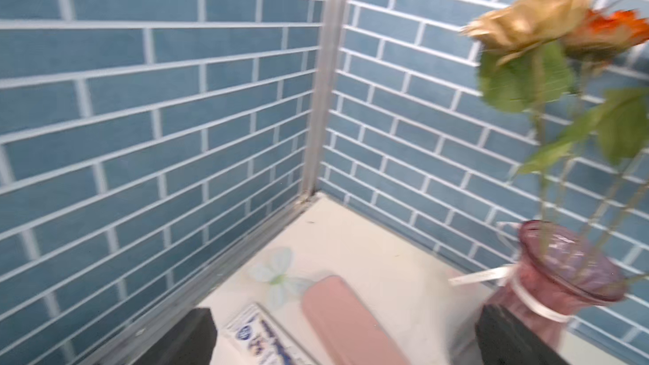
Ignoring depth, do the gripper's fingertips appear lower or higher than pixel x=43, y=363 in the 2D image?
Higher

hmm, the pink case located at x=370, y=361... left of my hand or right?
Right

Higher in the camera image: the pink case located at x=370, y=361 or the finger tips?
The finger tips

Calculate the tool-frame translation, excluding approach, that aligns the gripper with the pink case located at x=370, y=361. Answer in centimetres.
Right by 3.3 centimetres, down by 32.3 centimetres

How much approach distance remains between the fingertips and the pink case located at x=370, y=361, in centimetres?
16.1 centimetres

